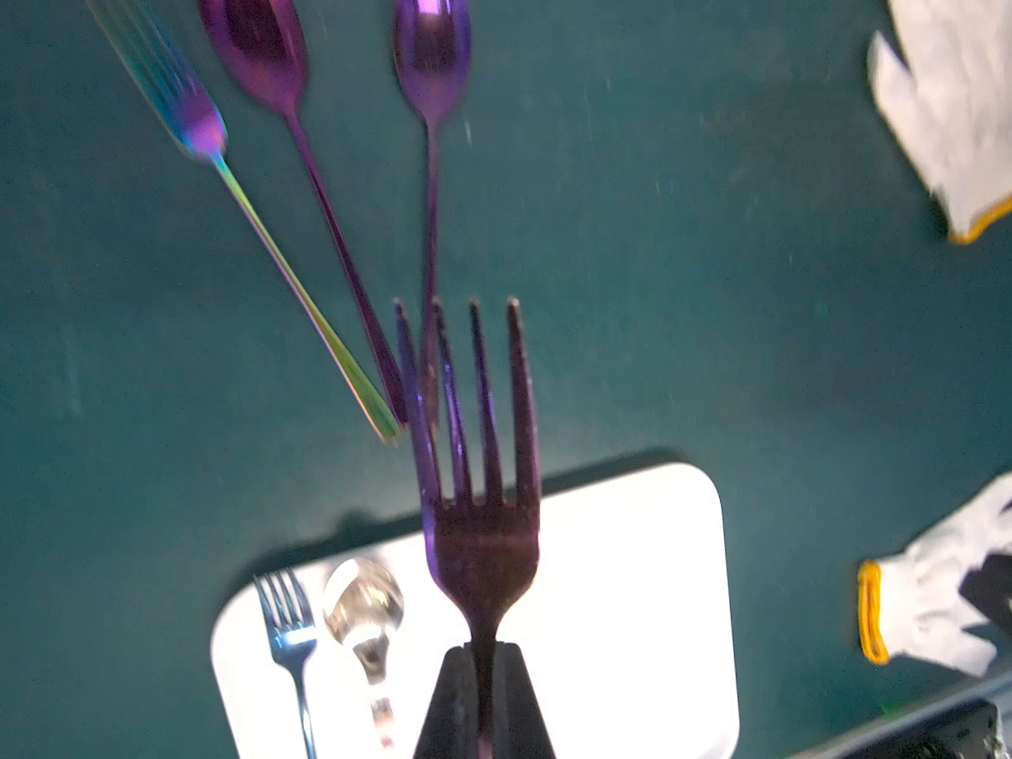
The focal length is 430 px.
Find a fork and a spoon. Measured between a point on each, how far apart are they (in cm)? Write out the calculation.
Fork: at (468, 567), depth ≈ 9.3 cm
Spoon: at (253, 29), depth ≈ 19.4 cm
Offset across the image ≈ 21.7 cm
Depth offset = 19.4 - 9.3 = 10.1 cm
Straight-line distance = √(offset across the image² + depth offset²) = √(21.7² + 10.1²) = 23.9 cm
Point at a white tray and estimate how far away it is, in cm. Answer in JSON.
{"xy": [620, 630], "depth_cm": 29.1}
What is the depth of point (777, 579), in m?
0.323
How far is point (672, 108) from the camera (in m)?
0.259
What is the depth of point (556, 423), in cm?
26.3
